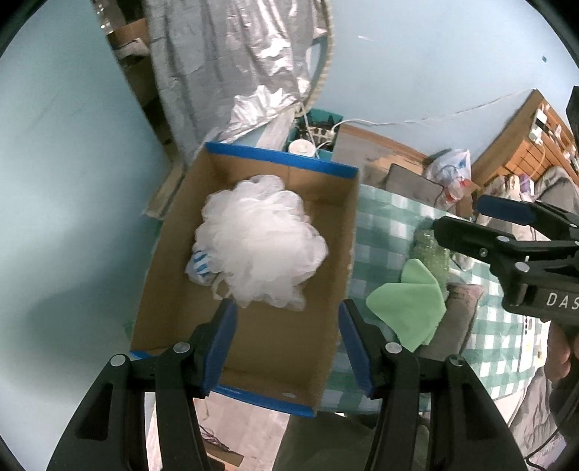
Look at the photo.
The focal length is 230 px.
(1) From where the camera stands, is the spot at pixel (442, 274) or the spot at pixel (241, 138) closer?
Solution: The spot at pixel (442, 274).
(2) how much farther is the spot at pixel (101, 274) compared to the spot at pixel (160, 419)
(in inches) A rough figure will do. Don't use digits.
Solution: Nine inches.
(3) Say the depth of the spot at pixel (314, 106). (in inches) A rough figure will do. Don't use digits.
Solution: Forty-nine inches.
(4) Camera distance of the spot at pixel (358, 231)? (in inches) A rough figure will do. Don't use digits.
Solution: Fifteen inches.
